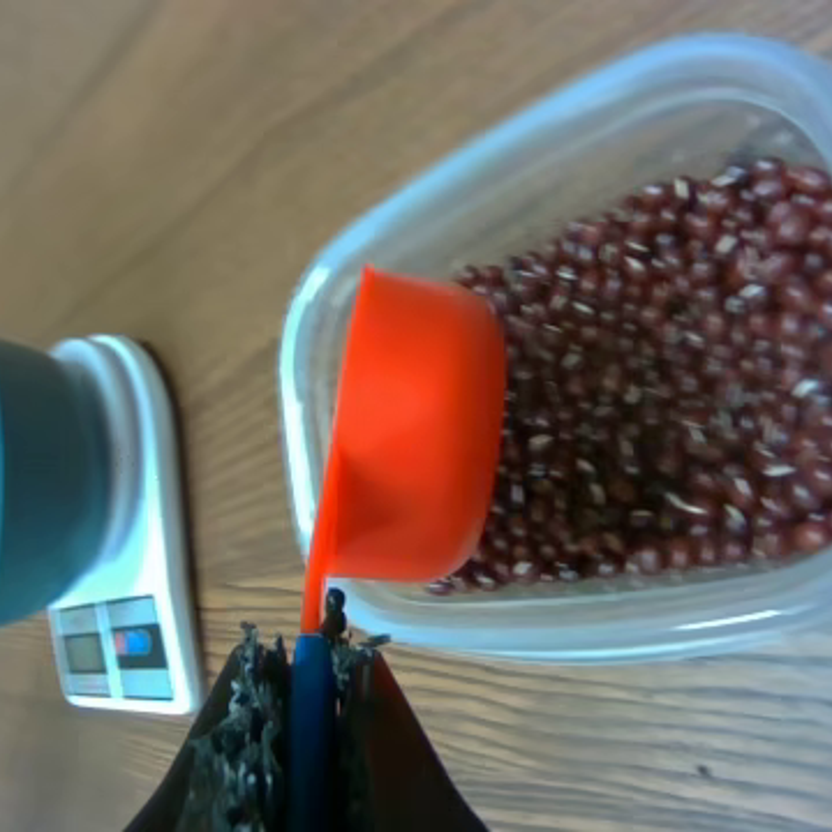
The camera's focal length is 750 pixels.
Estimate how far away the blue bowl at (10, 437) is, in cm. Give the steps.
Real size ≈ 13.9 cm
Edges: (11, 343), (11, 620)
Size in the image = 620 - 343 = 277 px
Distance from the camera = focal length · real size / size in the image = 750 · 13.9 / 277 = 37.6 cm
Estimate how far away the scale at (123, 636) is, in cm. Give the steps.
Real size ≈ 21.3 cm
Edges: (94, 336), (131, 711)
Size in the image = √((131 - 94)² + (711 - 336)²) = 377 px
Distance from the camera = focal length · real size / size in the image = 750 · 21.3 / 377 = 42.4 cm
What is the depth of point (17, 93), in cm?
56.1
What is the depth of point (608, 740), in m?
0.223
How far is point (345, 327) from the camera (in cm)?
22.8
